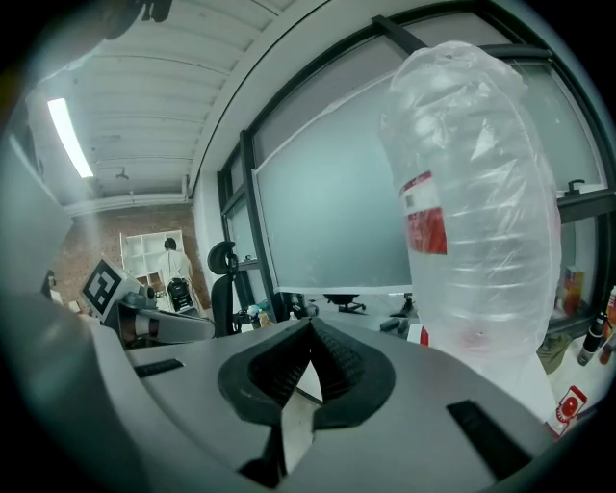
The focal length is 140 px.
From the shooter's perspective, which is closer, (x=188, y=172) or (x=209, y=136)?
(x=209, y=136)

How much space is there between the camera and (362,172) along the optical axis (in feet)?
2.450

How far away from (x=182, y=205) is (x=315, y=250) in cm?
298.7

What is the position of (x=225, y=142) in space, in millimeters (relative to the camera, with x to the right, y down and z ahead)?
(-1083, -1299, 1421)

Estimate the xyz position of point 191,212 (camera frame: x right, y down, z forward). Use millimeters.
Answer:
(-2441, -684, 2380)

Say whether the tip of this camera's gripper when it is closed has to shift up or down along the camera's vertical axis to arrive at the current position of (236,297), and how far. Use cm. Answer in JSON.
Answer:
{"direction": "down", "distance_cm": 68.7}

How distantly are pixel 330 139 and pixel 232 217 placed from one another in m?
1.628

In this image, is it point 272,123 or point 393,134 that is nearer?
point 393,134

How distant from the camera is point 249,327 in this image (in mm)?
1407

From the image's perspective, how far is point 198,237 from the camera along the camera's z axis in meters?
2.195

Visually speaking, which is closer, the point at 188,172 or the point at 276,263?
the point at 276,263

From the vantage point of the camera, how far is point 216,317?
0.518 m

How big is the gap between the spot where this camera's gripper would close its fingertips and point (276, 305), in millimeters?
1407

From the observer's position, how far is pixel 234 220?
1.817 metres

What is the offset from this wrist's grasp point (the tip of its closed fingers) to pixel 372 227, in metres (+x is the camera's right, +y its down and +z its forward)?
(0.334, -0.156, 0.662)

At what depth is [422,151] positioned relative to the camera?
13.0 cm

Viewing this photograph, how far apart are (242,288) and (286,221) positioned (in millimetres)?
1410

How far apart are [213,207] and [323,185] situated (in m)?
1.807

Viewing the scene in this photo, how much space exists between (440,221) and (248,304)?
234.5 centimetres

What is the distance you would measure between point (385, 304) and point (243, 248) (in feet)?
6.961

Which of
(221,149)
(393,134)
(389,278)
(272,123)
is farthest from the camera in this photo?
(221,149)

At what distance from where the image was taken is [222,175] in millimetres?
1958

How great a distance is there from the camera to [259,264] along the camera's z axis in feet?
4.508

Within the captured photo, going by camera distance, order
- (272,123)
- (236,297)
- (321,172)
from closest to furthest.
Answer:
(321,172) → (272,123) → (236,297)

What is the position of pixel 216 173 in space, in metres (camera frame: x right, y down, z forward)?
(-1.537, -1.154, 1.923)

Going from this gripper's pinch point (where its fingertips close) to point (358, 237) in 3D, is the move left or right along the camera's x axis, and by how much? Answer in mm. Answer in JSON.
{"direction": "right", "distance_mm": 275}

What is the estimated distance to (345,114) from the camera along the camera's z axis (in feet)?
2.367
